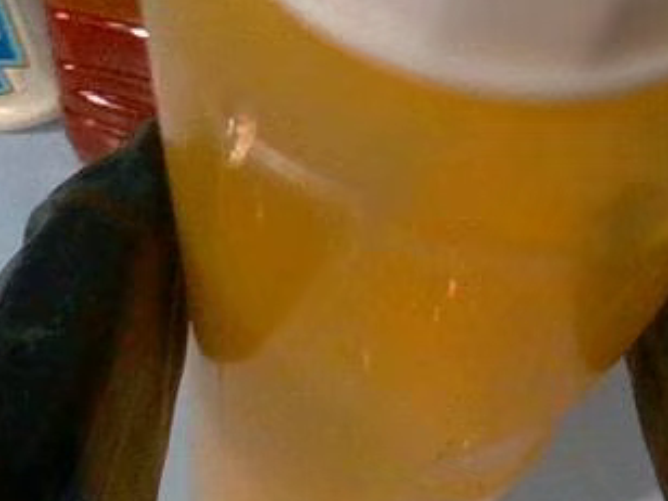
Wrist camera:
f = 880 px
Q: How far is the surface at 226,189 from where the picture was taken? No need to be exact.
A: 6 cm
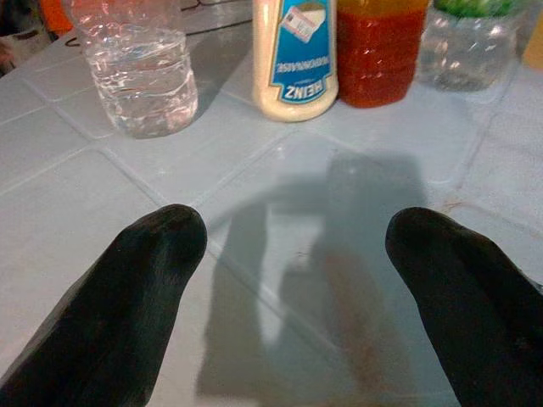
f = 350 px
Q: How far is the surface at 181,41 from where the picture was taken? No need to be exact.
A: 22 cm
